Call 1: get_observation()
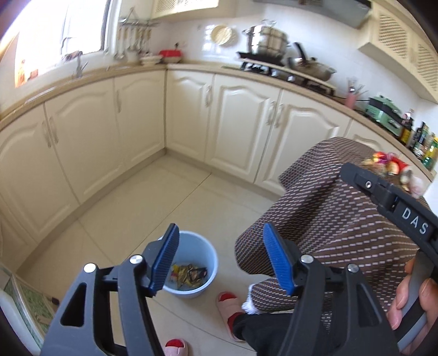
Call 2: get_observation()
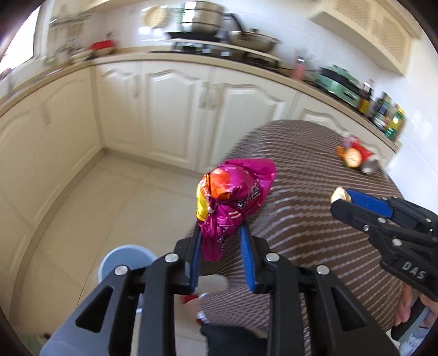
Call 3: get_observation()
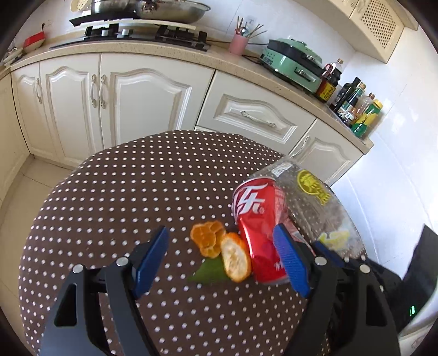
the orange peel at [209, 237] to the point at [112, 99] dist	617 mm
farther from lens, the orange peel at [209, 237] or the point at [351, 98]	the point at [351, 98]
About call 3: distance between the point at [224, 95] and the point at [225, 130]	139 mm
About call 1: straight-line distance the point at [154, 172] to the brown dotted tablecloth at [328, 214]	1234 mm
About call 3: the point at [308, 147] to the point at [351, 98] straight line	396 mm
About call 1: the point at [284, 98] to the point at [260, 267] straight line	802 mm
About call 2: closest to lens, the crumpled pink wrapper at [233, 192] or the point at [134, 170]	the crumpled pink wrapper at [233, 192]
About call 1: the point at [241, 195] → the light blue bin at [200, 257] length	611 mm
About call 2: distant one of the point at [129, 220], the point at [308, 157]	the point at [129, 220]
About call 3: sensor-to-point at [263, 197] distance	148 mm
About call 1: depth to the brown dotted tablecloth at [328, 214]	263 mm
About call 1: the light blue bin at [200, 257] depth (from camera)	683 mm
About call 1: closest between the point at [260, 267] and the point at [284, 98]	the point at [260, 267]
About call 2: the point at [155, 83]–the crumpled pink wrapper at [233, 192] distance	890 mm
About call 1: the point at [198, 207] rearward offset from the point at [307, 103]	337 mm
